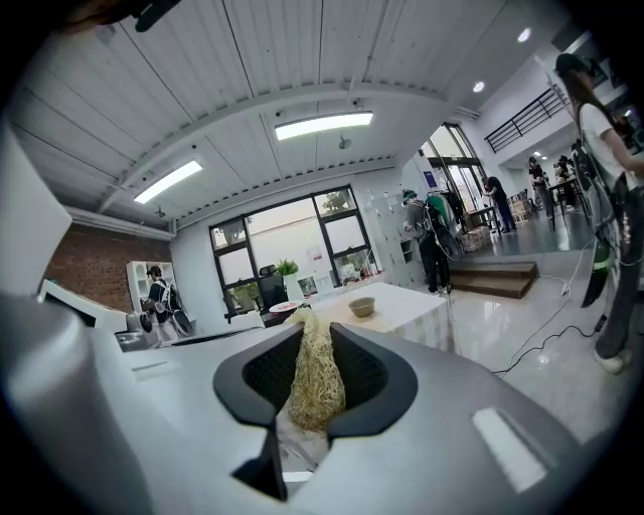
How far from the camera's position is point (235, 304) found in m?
3.177

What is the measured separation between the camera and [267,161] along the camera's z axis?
7.484ft

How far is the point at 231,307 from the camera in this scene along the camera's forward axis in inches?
122.60

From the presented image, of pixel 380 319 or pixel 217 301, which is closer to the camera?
pixel 380 319

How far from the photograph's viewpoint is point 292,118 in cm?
157.8

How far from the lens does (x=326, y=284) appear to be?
2.634 meters

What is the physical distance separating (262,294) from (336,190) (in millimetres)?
2784

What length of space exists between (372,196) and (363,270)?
1.508 metres

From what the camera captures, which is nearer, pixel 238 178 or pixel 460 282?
pixel 460 282

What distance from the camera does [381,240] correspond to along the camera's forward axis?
8.902ft

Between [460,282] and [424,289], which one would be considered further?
[424,289]

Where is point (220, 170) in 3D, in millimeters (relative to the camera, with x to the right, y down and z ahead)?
(-1634, -1339, 2057)

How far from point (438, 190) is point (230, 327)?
230.92 inches

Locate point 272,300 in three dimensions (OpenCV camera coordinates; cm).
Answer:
(-89.2, 89.0, 266.2)

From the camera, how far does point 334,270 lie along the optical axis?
10.631ft

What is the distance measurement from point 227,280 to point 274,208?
196.7cm

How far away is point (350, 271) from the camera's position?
122.80 inches
